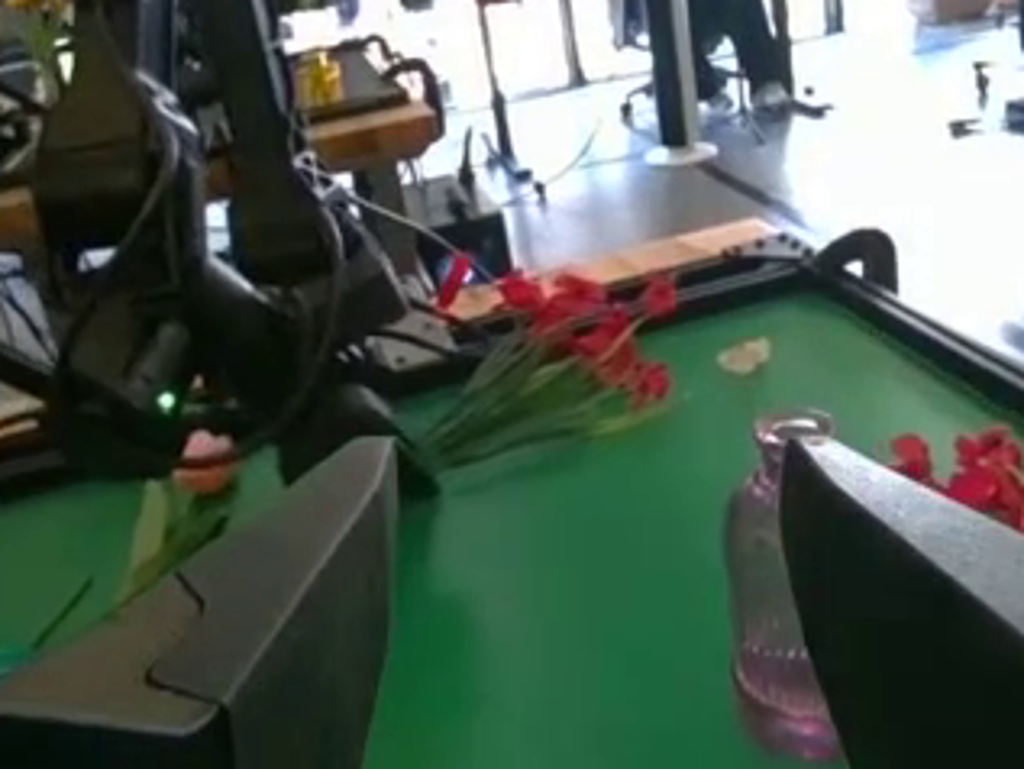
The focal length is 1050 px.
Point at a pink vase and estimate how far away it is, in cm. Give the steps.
Pixel: (783, 705)
Endpoints: (777, 415), (783, 751)
Apparent span = √((783 − 777)² + (751 − 415)²) = 336 px
Physical span ≈ 12.2 cm
Distance from the camera = focal length × physical span ÷ apparent span = 1050 × 12.2 ÷ 336 = 38.1 cm
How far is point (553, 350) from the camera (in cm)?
63.4
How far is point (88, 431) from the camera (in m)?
0.48
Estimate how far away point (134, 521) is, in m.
0.57
